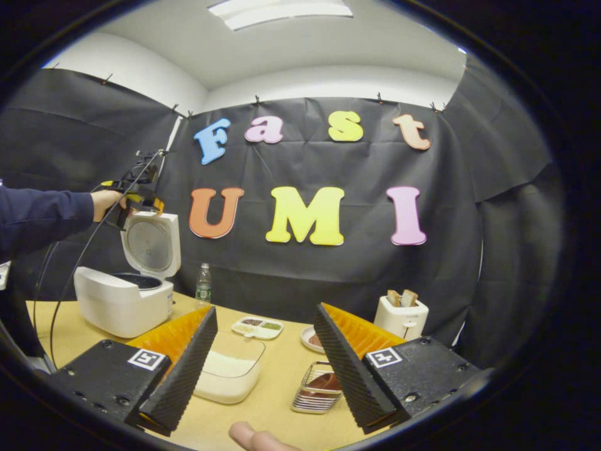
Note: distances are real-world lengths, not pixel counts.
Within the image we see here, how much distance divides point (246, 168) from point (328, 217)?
540mm

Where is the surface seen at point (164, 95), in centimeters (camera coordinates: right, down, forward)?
(-129.9, -157.4, 128.8)

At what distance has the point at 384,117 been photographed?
960 millimetres

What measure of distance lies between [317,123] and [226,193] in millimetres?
698

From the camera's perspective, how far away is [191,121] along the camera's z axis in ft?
3.536

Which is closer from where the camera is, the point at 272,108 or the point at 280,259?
the point at 280,259

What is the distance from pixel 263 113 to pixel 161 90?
4.640 feet

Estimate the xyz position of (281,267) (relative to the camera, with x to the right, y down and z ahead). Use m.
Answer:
(-0.083, 0.213, 0.888)

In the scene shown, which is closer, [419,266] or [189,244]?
[419,266]

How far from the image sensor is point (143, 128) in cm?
101.6

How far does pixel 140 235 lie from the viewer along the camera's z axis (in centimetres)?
53.4

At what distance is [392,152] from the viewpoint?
35.62 inches

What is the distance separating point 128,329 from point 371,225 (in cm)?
95.4

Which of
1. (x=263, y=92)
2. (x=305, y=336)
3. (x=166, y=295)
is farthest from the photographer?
(x=263, y=92)

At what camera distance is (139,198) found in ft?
1.373

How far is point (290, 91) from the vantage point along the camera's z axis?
1.414 metres

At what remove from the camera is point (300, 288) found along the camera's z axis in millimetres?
849

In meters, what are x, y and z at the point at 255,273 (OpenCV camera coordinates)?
(-0.204, 0.256, 0.899)

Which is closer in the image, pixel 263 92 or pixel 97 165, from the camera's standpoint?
pixel 97 165

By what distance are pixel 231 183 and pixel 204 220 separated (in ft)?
0.891

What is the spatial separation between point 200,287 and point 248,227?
16.22 inches

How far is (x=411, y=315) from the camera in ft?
1.363

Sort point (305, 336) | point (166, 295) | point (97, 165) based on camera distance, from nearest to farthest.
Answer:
point (166, 295)
point (305, 336)
point (97, 165)
